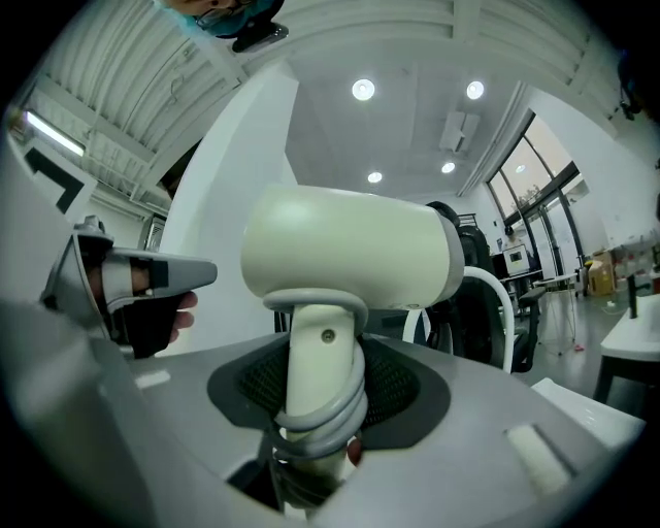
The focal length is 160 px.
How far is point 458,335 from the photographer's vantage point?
1.679 ft

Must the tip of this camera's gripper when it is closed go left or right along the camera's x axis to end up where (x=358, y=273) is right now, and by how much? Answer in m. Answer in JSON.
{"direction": "right", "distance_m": 0.022}

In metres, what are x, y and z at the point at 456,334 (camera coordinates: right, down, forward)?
(0.539, 0.322, 0.518)

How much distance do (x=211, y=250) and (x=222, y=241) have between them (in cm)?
3.1

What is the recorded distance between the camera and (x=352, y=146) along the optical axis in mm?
4062

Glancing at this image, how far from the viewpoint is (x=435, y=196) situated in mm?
5235

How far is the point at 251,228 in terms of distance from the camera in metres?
0.078

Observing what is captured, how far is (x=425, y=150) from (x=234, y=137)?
18.643ft

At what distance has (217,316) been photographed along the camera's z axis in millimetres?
244

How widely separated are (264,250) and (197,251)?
0.816 feet

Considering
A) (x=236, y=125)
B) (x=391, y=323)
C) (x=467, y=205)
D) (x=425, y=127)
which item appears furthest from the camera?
(x=467, y=205)

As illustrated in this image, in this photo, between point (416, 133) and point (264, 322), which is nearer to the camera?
point (264, 322)

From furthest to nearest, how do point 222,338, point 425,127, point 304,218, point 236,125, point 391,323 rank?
point 425,127, point 391,323, point 236,125, point 222,338, point 304,218

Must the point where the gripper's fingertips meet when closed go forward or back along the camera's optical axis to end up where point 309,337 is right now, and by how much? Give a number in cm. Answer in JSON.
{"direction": "back", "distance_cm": 2.6}

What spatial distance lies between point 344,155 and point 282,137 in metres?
4.718

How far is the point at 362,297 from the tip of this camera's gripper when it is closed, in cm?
4.4

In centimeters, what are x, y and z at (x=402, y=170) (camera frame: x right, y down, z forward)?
(250.6, -305.6, 466.7)

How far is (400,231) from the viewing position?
8.3 centimetres

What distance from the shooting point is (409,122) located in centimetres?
313.7

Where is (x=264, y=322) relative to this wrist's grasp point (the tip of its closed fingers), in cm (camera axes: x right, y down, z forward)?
(-16.2, 11.0, 26.3)

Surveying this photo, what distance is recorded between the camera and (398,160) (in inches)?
170.39

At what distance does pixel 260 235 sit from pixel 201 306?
251 mm

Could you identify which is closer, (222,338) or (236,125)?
(222,338)

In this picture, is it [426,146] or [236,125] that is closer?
[236,125]

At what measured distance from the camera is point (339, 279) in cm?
8.2

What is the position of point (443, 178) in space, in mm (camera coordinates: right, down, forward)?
(4238, -2990, 4655)
